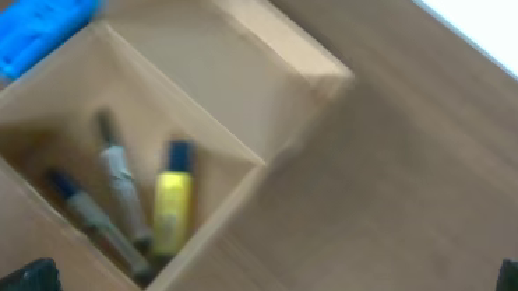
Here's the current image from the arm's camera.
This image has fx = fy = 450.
How far forward must the end effector still travel before its fingertips come level with the yellow highlighter at (173, 179)?
(a) 0.046 m (b) 0.296 m (c) 0.085 m (d) 0.159 m
=> b
The yellow highlighter at (173, 179), left of the hand or right of it?
(a) right (b) left
=> b
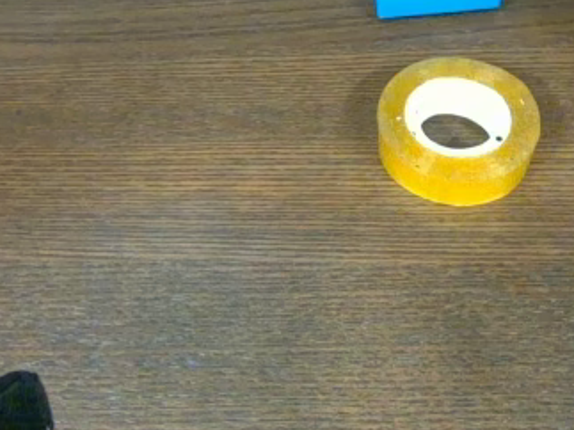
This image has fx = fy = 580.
How far forward must the end effector still travel before its fingertips come level with the yellow tape roll at (462, 87)?
(a) 0.137 m (b) 0.095 m
=> a
The yellow tape roll at (462, 87), left of the hand or right of it?
(a) right (b) left
=> a
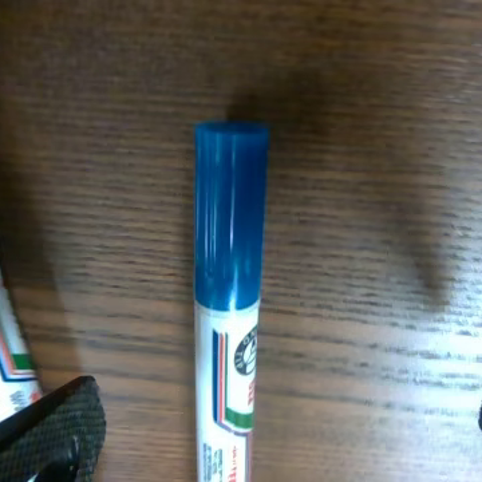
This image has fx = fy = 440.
How far forward must the end effector still travel before its fingertips come level with the blue-capped marker at (229, 141) (metres)?
=> 0.008 m
The blue-capped marker at (229, 141), left of the hand or right of it?
(a) right (b) left
=> b
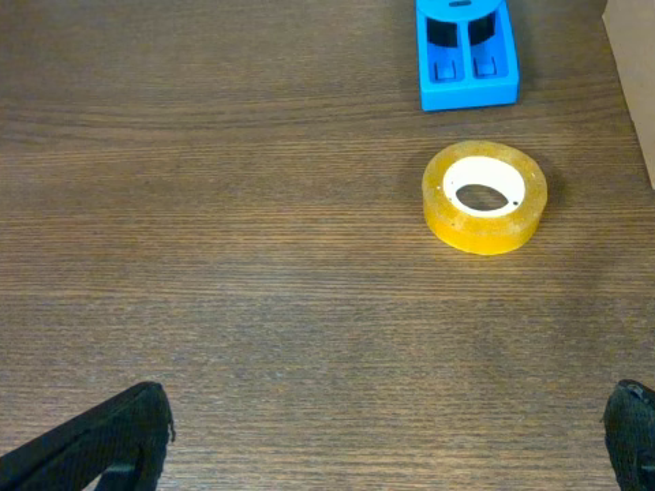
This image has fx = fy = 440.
How far forward must the end effector still travel before its fingertips come level with the yellow tape roll at (490, 232)?
(a) 0.107 m (b) 0.465 m (c) 0.223 m (d) 0.970 m
=> a
The yellow tape roll at (490, 232), left of the hand or right of it?
(a) left (b) right
=> b
